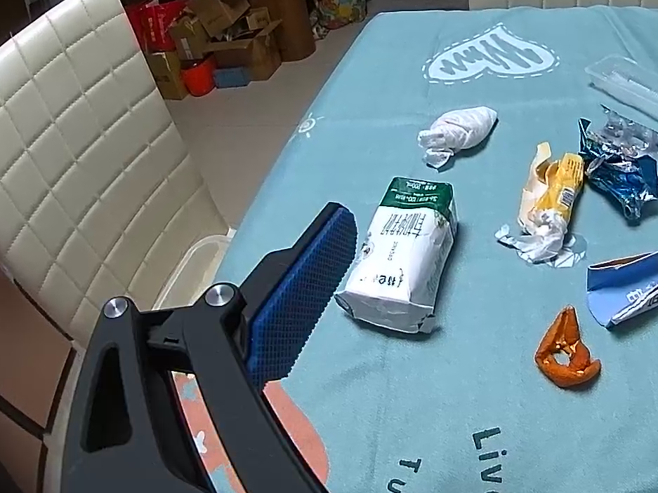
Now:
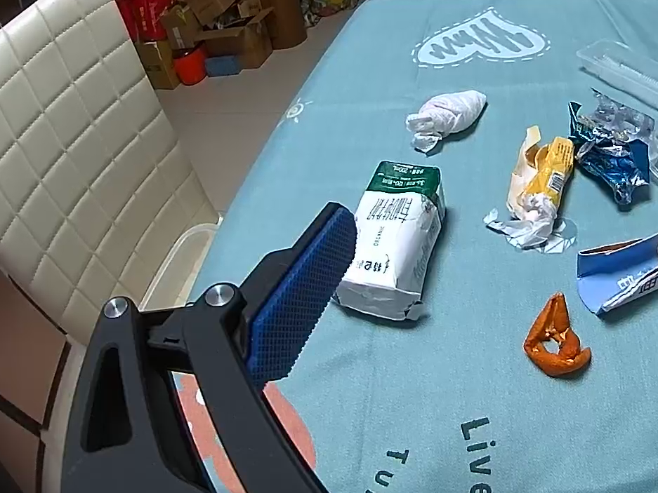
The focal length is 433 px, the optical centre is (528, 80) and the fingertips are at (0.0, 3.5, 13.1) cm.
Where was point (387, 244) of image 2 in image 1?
[401, 258]
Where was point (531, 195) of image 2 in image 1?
[542, 210]
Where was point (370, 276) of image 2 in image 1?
[384, 289]
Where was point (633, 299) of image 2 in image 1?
[642, 311]
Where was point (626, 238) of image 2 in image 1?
[635, 252]
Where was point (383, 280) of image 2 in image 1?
[397, 293]
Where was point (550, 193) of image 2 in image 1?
[561, 208]
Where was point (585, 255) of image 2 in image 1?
[595, 269]
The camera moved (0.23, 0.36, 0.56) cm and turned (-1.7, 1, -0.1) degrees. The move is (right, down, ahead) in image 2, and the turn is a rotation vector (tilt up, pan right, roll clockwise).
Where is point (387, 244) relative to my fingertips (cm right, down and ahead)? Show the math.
In image 1: (401, 258)
Lens distortion: too large to triangulate
Depth ≈ 23.1 cm
Right of the camera ≈ -8.3 cm
Down from the camera ≈ 9.6 cm
From the fingertips = (right, down, depth) - fingertips = (-8.3, 9.6, 23.1) - (0.0, 3.5, 13.1) = (-8.3, 6.1, 10.0) cm
Between the fingers? no
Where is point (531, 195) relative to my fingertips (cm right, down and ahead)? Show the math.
In image 1: (542, 210)
Lens distortion: small
Without the rotation = (542, 210) rotated by (1.7, -1, 0.1) degrees = (534, 196)
Disparity in x = 534 - 531 = 3 px, too small to triangulate
Depth ≈ 29.2 cm
Right of the camera ≈ 0.2 cm
Down from the camera ≈ 8.0 cm
From the fingertips = (right, down, depth) - fingertips = (0.2, 8.0, 29.2) - (0.0, 3.5, 13.1) = (0.2, 4.5, 16.1) cm
Between the fingers? no
